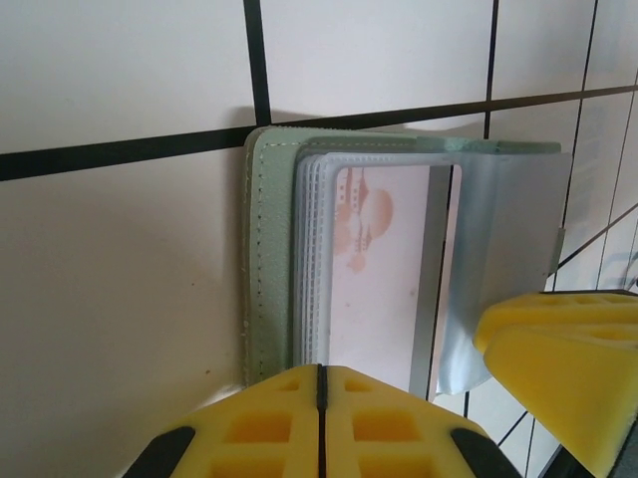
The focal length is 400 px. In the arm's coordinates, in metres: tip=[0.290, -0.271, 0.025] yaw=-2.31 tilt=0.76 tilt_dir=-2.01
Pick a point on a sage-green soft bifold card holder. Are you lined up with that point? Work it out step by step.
Sage-green soft bifold card holder: pixel (300, 168)
Where the gripper would land if it went straight down: (297, 367)
Gap right in the image ≈ 0.001 m
Gap up in the image ≈ 0.051 m
Image right, in the arm's axes = (cos(yaw), sin(yaw)) = (cos(-2.31), sin(-2.31)) = (-0.674, -0.739)
Image up, in the arm's axes = (-sin(yaw), cos(yaw)) = (0.739, -0.674)
Move = gap right · image right + gap up · image up = 0.001 · (-0.674, -0.739) + 0.051 · (0.739, -0.674) = (0.037, -0.035) m
New position = tip + move = (0.290, -0.271) + (0.037, -0.035) = (0.327, -0.306) m
Distance to move = √(0.037² + (-0.035)²) = 0.051 m
Lined up (within 0.02 m)? 0.051 ≥ 0.02, so no
